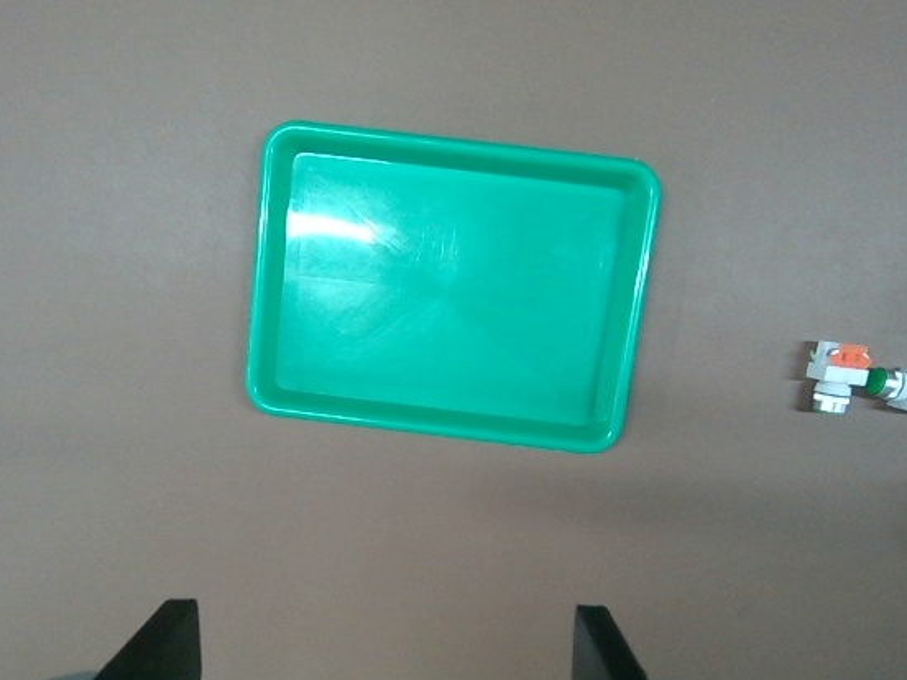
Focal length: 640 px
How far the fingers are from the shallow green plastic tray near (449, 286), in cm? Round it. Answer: 44 centimetres
